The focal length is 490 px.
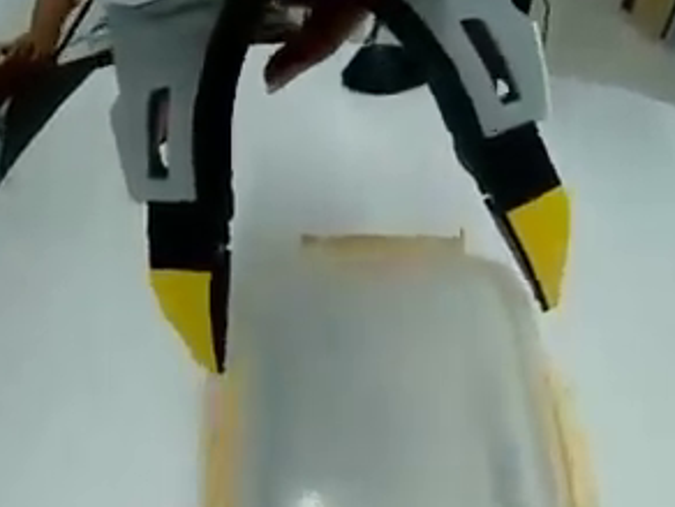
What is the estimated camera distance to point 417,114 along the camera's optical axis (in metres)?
0.413

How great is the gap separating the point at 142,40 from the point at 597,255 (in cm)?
29.7

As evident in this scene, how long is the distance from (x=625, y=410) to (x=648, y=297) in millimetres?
98

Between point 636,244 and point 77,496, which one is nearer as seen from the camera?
point 77,496

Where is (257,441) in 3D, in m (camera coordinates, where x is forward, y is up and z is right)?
(0.208, -0.083, -0.038)

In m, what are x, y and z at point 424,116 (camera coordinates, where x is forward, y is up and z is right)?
(0.412, 0.122, 0.071)

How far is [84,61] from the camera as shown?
0.778 m

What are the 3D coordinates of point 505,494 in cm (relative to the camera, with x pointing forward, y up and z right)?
(18.7, -10.5, 7.5)

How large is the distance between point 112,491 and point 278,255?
160 millimetres

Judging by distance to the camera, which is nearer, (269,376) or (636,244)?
(269,376)

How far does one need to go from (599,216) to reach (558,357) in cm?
14.7

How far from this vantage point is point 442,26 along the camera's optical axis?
0.120 meters

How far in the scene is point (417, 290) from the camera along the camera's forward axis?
0.887 ft

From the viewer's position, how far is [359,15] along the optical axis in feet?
0.499

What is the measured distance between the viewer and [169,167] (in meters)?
0.137

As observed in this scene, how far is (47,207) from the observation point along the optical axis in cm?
33.8

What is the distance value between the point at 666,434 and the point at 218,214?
246 millimetres

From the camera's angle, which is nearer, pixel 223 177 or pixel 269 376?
pixel 223 177

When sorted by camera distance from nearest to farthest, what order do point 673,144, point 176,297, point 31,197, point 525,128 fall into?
point 525,128
point 176,297
point 31,197
point 673,144

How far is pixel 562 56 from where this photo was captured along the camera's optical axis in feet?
8.286

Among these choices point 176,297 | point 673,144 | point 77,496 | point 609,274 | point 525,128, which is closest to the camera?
point 525,128

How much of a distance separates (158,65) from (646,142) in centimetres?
48.3

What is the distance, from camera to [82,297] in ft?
0.889
